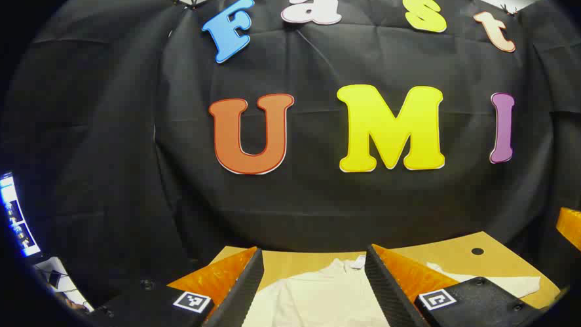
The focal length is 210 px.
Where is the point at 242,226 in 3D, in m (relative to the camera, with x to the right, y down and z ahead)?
(-0.176, 0.254, 0.710)

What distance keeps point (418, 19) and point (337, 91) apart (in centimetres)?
52.7

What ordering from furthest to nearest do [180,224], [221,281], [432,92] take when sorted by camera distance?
[180,224] → [432,92] → [221,281]

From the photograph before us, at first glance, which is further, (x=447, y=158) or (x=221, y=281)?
(x=447, y=158)

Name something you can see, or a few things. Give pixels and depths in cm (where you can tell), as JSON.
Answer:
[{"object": "white long-sleeved garment", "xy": [325, 316], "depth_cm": 33.7}, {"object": "lit screen", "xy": [13, 215]}, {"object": "wooden table", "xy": [292, 263], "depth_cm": 61.2}]

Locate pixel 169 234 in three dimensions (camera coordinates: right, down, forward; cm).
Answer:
(-54.1, 34.5, 76.0)

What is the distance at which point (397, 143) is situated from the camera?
0.552 m

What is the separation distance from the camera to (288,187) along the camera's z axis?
2.169 feet

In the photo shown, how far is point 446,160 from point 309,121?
464 millimetres

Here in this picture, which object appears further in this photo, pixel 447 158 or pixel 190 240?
pixel 190 240

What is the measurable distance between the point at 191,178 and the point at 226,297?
0.730m

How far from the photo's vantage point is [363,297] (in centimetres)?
38.8

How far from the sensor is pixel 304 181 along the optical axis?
647mm

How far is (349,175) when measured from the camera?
24.03 inches

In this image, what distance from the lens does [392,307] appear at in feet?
0.228

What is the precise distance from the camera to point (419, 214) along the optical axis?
0.587 metres

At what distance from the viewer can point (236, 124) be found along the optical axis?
2.239 feet

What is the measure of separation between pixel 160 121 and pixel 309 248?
789 mm
